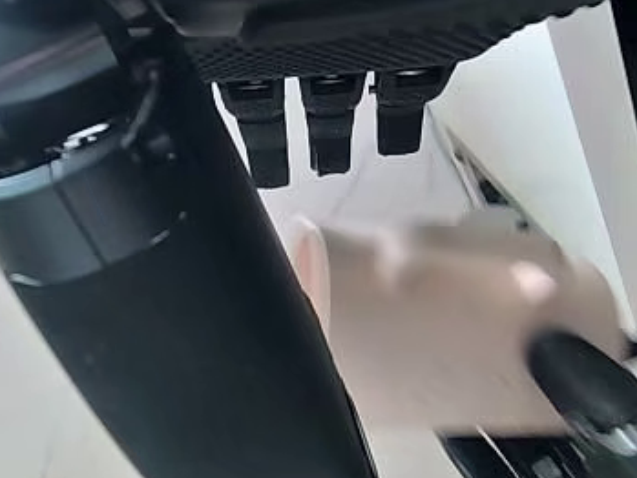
Between the surface at (557, 467) and the surface at (19, 68), the distance is 26.3 cm.
From the viewpoint, the surface at (552, 270) is farther than the surface at (261, 398) by approximately 15.3 cm.
The surface at (559, 349) lies at roughly 21.1 cm from the camera.
The z-distance from the camera to the surface at (511, 394) is 22.3 cm.
Relative to the camera, the surface at (597, 228) is deeper than the surface at (19, 68) by 41.6 cm.
The direct distance between the surface at (552, 270) and the surface at (511, 394) works out to 5.0 cm.
The distance of the surface at (597, 228) from the surface at (261, 398) is about 46.1 cm.
